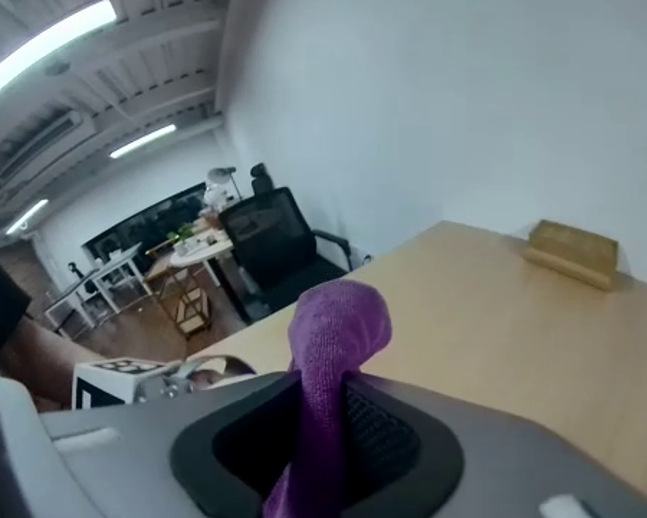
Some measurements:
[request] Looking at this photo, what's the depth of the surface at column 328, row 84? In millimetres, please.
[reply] Its depth is about 954 mm.
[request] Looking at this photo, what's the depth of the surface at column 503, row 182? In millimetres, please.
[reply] Its depth is about 522 mm.
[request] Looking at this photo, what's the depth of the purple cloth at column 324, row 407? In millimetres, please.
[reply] Its depth is about 92 mm.
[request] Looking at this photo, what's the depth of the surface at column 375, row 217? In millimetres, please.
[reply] Its depth is about 1181 mm.
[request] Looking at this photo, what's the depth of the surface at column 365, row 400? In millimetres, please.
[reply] Its depth is about 77 mm.
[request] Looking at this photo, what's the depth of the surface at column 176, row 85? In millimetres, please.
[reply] Its depth is about 2365 mm.
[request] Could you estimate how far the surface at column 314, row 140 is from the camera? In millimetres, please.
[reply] The surface at column 314, row 140 sits about 1344 mm away.
